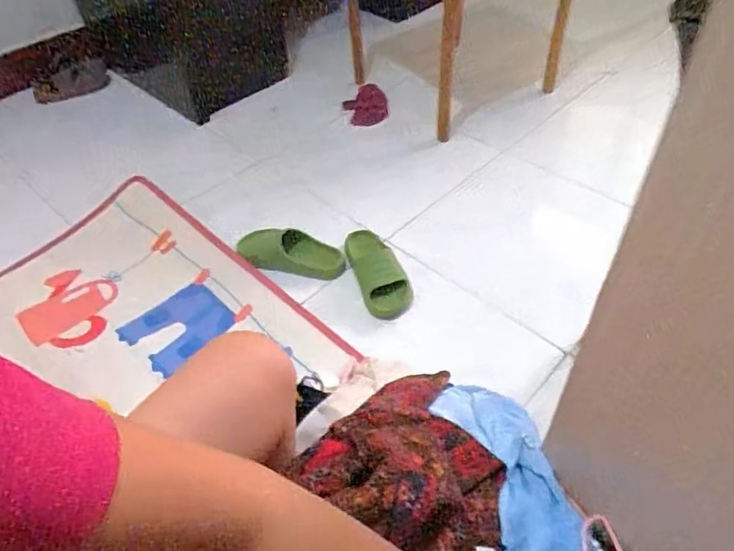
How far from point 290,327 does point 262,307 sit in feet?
0.266

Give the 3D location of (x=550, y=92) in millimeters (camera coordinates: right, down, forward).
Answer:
(580, -577, 1690)

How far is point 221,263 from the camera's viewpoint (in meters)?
1.206

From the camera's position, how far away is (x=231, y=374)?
0.589 metres

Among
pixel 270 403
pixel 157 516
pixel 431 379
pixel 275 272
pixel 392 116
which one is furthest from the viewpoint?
pixel 392 116

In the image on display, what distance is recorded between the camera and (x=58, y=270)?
4.004 ft

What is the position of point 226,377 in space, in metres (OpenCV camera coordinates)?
(-0.153, 0.111, 0.590)

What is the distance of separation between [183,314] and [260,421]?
61.8 centimetres

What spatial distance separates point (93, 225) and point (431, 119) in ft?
3.082

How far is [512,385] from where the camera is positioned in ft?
3.510

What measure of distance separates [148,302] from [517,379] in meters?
0.802

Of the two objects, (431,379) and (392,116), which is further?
(392,116)

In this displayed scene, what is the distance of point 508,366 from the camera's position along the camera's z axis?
1091mm

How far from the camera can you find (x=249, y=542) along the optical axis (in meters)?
0.321

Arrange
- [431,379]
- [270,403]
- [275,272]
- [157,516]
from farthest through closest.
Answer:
[275,272]
[431,379]
[270,403]
[157,516]

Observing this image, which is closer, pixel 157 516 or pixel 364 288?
pixel 157 516

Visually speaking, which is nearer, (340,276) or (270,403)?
(270,403)

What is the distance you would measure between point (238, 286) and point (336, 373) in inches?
12.58

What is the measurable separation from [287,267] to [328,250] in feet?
0.322

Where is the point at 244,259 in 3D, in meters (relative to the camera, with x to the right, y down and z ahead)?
(-0.276, -0.037, 1.222)

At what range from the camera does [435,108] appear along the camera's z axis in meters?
1.542

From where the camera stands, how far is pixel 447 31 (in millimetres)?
1474

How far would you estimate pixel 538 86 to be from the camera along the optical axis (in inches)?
66.03
